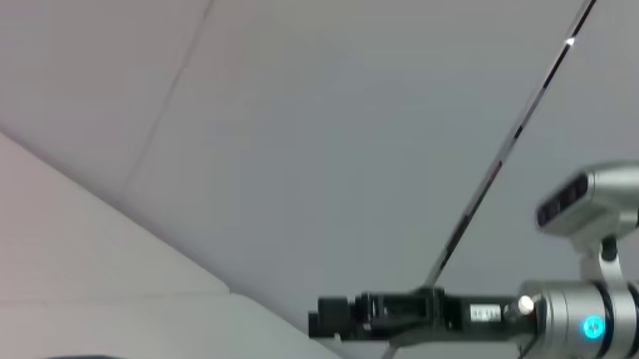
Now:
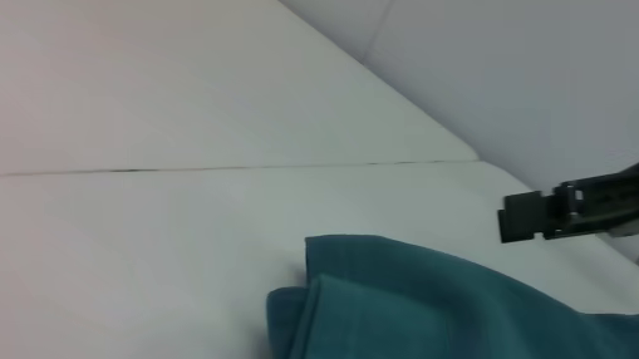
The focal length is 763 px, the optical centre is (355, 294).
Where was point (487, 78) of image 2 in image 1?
[234, 220]
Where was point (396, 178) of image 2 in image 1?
[141, 308]
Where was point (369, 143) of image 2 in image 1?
[117, 277]
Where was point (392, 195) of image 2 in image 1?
[135, 322]
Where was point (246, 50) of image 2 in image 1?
out of view
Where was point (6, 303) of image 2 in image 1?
out of view
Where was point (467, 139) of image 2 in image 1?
[220, 274]
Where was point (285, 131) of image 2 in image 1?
[26, 266]
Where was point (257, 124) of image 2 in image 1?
out of view
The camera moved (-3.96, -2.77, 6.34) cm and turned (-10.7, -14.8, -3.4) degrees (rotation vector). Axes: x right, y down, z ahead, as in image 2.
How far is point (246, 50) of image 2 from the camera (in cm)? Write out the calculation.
Same point in image 1: out of view, so can't triangulate
Depth ≈ 70.5 cm
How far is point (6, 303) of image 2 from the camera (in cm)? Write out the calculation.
Same point in image 1: out of view, so can't triangulate
Depth ≈ 29.2 cm
